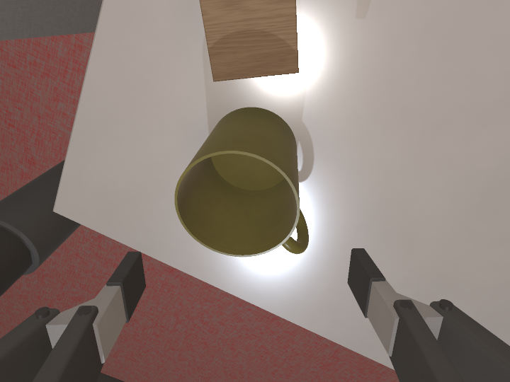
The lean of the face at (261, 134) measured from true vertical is 0 degrees.
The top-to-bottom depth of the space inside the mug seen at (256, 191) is 0.09 metres.
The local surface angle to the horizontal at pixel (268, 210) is 90 degrees.
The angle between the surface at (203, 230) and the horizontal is 90 degrees.
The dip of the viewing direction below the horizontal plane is 59 degrees.
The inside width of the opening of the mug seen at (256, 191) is 0.08 metres.
